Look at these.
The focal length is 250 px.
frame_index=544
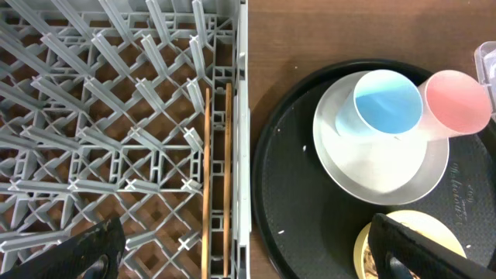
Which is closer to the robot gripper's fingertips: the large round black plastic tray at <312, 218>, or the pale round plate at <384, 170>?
The large round black plastic tray.
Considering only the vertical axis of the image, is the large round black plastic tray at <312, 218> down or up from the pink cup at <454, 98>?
Down.
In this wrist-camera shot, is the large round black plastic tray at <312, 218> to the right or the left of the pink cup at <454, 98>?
Left.
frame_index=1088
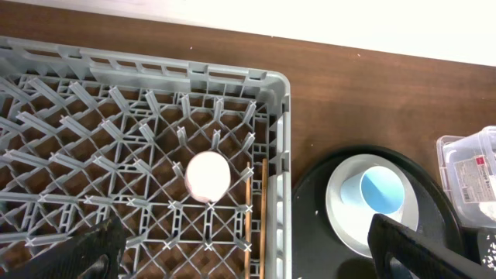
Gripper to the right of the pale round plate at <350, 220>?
No.
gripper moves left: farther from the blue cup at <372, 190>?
Yes.
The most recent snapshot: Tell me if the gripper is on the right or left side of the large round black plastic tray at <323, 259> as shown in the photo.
Left.
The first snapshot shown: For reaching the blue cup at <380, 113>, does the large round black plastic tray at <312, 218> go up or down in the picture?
Up.
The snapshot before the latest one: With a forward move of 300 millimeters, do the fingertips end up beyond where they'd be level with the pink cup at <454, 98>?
Yes.
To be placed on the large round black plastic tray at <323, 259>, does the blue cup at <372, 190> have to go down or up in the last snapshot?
Down.
